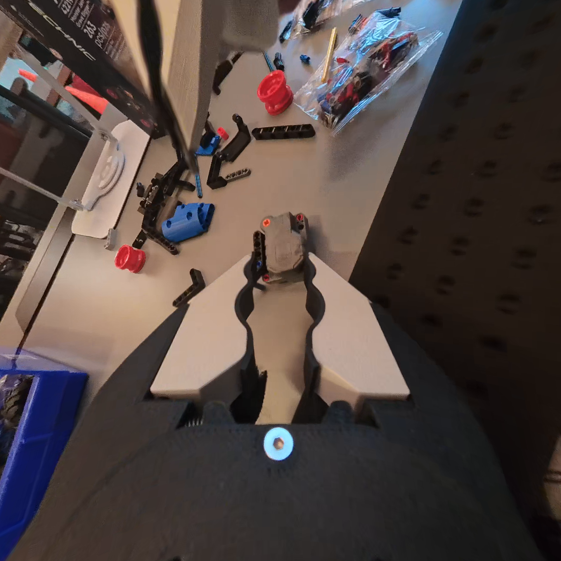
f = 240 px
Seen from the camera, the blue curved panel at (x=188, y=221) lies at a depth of 24.4 cm.
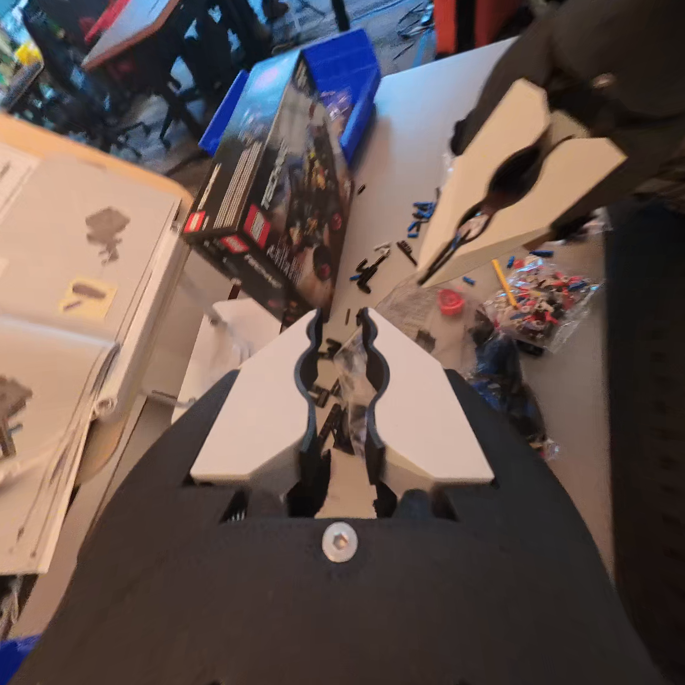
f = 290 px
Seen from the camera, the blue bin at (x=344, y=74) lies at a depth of 53.8 cm.
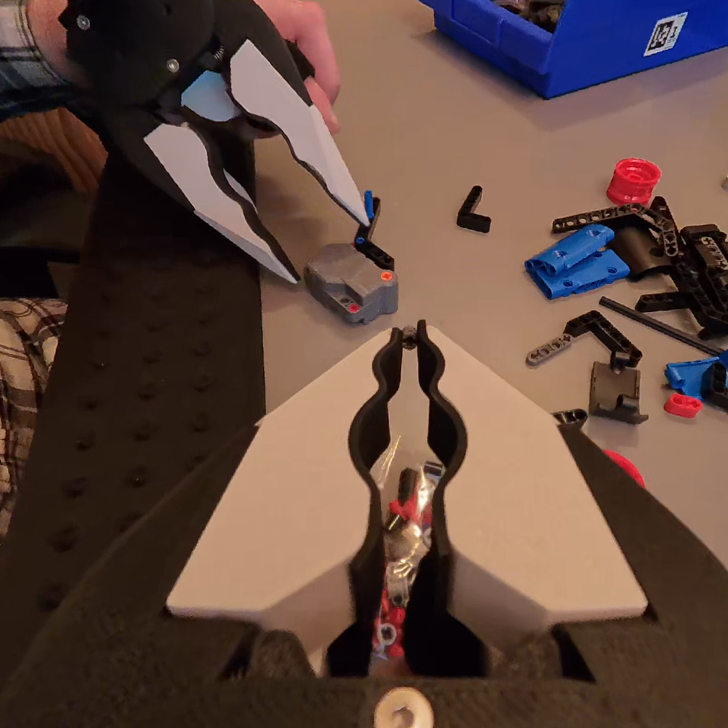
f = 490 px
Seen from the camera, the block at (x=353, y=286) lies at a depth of 27.3 cm.
